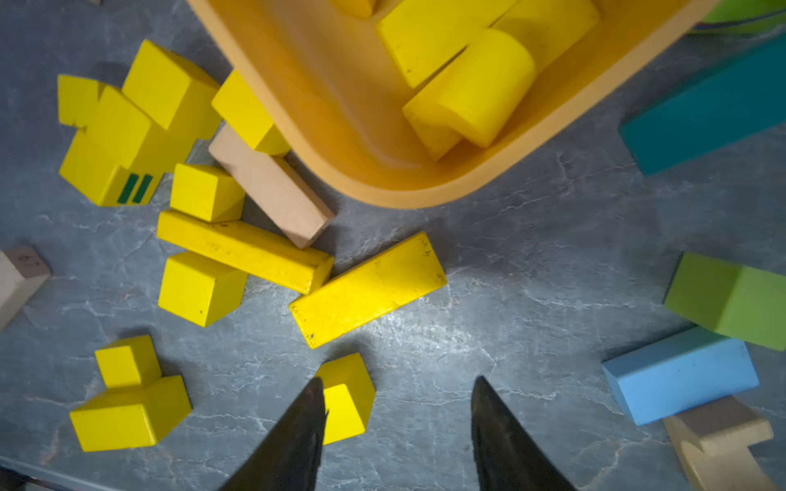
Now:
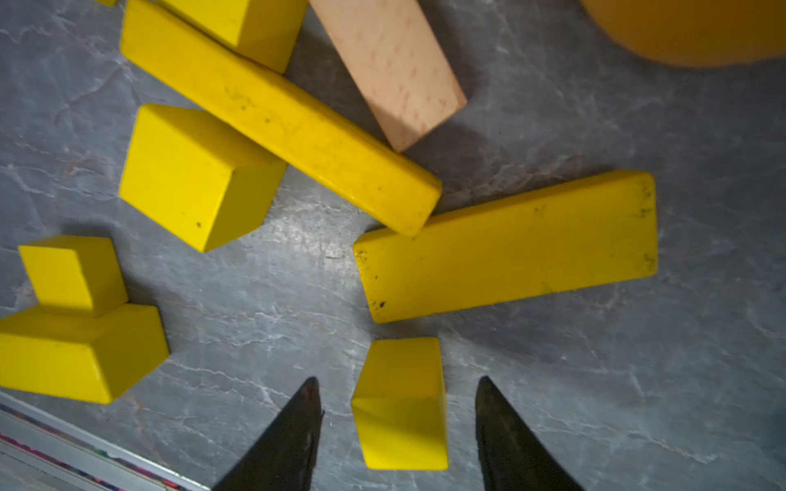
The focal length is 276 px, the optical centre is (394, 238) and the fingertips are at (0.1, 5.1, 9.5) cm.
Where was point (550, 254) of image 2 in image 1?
[391, 285]
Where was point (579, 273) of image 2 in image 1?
[408, 292]
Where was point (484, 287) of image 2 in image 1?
[364, 311]
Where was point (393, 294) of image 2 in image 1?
[317, 328]
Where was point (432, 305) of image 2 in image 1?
[340, 328]
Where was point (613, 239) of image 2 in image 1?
[418, 270]
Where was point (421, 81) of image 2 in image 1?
[303, 214]
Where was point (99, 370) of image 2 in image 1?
[147, 420]
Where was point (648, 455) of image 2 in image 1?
[515, 404]
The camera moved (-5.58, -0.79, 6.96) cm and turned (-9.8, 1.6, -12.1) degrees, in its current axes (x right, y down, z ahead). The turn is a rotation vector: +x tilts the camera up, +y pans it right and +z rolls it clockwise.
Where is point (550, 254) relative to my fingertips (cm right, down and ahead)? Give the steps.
Match in image 1: (391, 285)
Lens distortion: small
With the camera's turn undone = (391, 285) rotated by (9.8, -1.6, 12.1) degrees = (379, 235)
Parallax in x = 379 - 550 = -171 px
Pixels from centre = 379 - 394 = -15 px
Depth = (focal length × move right - pixels from centre × move ahead) / parallax = (276 × (-5.58) - (-15) × 6.96) / (-171) = (-1540.08 - (-104.4)) / (-171) = -1435.68 / (-171) = 8.4 cm
Right of the camera = (x - centre x) × depth / focal length = (550 - 394) × 8.4 / 276 = 4.7 cm
Down from the camera = (y - centre y) × depth / focal length = (254 - 238) × 8.4 / 276 = 0.5 cm
Offset = (right, down, depth) - fingertips = (4.7, 0.5, 8.4) - (0.1, 5.1, 9.5) = (4.6, -4.6, -1.1) cm
Between the fingers? no
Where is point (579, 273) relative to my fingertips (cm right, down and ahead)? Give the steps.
Match in image 1: (408, 292)
Lens distortion: small
With the camera's turn undone = (408, 292) rotated by (9.8, -1.6, 12.1) degrees = (394, 245)
Parallax in x = 394 - 579 = -185 px
Pixels from centre = 394 - 394 = 0 px
Depth = (focal length × move right - pixels from centre × move ahead) / parallax = (276 × (-5.58) - 0 × 6.96) / (-185) = (-1540.08 - 0) / (-185) = -1540.08 / (-185) = 8.3 cm
Right of the camera = (x - centre x) × depth / focal length = (579 - 394) × 8.3 / 276 = 5.6 cm
Down from the camera = (y - centre y) × depth / focal length = (273 - 238) × 8.3 / 276 = 1.1 cm
Offset = (right, down, depth) - fingertips = (5.6, 1.1, 8.3) - (0.1, 5.1, 9.5) = (5.5, -4.0, -1.2) cm
Between the fingers? no
